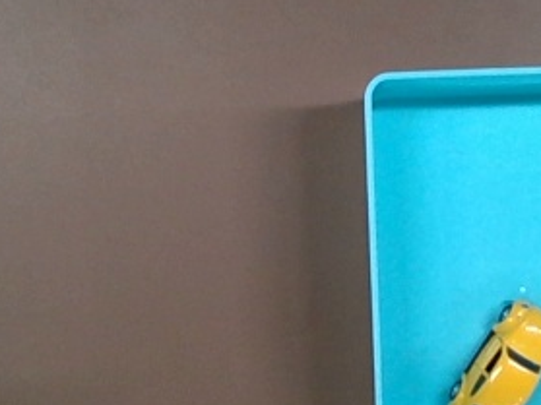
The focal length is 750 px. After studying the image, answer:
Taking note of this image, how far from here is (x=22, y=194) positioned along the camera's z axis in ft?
1.84

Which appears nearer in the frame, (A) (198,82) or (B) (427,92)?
(B) (427,92)

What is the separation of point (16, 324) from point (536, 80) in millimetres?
408

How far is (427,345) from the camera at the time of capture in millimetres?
561

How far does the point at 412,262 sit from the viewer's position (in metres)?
0.56

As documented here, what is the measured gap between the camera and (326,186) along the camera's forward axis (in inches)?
21.73

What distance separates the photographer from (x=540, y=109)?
0.54 metres

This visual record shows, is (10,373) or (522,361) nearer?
(522,361)

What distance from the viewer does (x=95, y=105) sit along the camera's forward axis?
0.55 m

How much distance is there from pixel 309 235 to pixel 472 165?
131 mm

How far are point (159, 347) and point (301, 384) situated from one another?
0.11 m

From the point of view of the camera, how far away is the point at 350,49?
54.2cm

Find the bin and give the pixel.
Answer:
(382, 326)

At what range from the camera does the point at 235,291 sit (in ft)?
1.84

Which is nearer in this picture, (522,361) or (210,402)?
(522,361)

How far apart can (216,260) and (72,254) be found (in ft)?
0.34

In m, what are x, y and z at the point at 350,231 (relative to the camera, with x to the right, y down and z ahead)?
(0.060, 0.022, 0.554)

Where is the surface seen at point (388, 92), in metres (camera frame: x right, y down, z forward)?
(0.081, -0.075, 0.508)
